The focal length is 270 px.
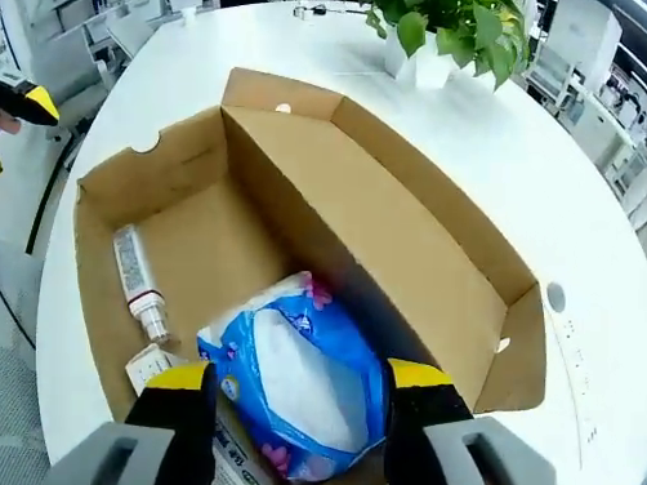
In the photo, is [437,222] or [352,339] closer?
[352,339]

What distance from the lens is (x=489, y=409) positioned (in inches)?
3.80

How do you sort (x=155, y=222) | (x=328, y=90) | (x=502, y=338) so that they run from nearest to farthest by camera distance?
(x=502, y=338)
(x=155, y=222)
(x=328, y=90)

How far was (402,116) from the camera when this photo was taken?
0.379 m

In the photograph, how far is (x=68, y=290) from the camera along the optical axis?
7.61 inches

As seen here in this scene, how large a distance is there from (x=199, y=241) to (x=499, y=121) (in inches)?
22.45

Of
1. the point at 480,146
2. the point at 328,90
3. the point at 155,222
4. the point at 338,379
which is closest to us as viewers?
the point at 338,379

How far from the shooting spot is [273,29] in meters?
0.635

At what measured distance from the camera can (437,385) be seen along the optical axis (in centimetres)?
8.0

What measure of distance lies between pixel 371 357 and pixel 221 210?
0.643 feet

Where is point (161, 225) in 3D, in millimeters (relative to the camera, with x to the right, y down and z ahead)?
(-163, -18, 240)

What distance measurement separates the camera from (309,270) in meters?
0.209

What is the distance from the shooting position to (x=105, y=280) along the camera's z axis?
153 millimetres

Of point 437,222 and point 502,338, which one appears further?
point 437,222

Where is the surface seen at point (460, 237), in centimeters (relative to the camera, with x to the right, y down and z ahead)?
(13.0, -0.4, 23.4)

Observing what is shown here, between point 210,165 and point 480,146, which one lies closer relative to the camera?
point 210,165

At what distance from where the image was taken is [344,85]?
1.377 ft

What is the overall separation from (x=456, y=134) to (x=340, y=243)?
13.73 inches

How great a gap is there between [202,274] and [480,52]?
1.705 feet

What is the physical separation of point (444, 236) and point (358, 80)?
361mm

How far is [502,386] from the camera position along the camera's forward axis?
0.109 metres

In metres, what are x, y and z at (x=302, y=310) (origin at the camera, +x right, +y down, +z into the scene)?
(-0.013, 0.042, 0.165)

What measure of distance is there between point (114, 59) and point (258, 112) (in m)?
2.645
